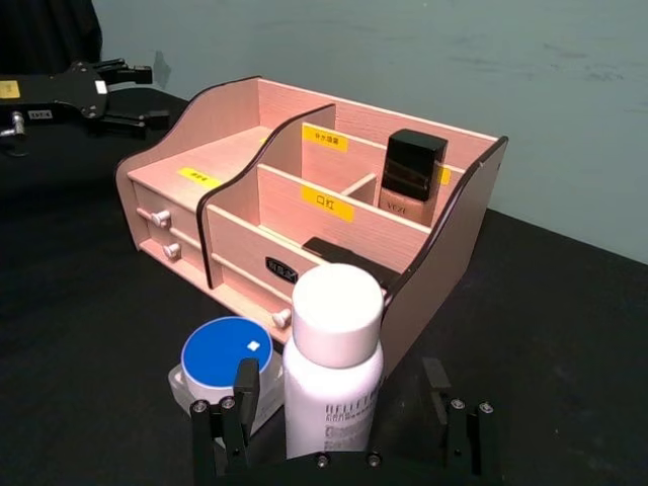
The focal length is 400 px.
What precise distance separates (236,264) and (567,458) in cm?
26.0

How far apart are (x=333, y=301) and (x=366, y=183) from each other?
194mm

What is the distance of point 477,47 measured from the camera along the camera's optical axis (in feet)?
1.436

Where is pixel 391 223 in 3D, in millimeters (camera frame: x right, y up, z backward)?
(48, 14, -273)

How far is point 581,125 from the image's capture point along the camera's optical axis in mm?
410

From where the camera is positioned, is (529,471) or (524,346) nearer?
(529,471)

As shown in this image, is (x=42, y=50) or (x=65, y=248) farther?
(x=42, y=50)

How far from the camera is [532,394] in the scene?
0.928ft

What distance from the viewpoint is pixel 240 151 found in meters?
0.409

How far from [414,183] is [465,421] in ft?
0.614

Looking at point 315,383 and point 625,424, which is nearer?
point 315,383

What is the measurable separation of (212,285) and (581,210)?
40.7 centimetres

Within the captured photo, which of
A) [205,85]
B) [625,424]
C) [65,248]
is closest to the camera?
[625,424]

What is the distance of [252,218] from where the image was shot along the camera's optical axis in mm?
354

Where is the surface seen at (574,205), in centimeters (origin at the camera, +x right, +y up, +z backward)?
(28.7, 4.3, -44.7)

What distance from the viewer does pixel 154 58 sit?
0.832m

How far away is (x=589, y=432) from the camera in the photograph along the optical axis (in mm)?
261

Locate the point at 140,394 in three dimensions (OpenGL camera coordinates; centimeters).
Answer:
(-12.5, -10.4, -27.3)

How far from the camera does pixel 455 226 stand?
0.280 metres

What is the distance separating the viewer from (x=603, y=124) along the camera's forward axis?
397 mm

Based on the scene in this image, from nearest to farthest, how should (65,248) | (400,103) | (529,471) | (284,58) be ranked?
(529,471) → (65,248) → (400,103) → (284,58)

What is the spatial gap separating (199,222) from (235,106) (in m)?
0.179

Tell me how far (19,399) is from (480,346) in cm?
33.5
